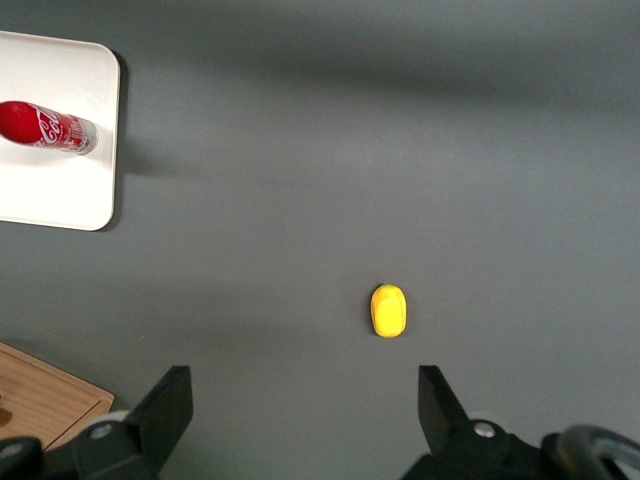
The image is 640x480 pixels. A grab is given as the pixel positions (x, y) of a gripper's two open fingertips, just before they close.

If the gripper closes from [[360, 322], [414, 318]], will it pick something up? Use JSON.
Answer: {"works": true}

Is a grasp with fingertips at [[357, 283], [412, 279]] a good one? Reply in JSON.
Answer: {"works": false, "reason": "slips"}

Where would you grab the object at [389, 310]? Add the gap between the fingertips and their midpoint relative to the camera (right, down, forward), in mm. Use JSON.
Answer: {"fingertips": [[363, 308], [408, 307]], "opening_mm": 69, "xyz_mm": [93, 102, 583]}

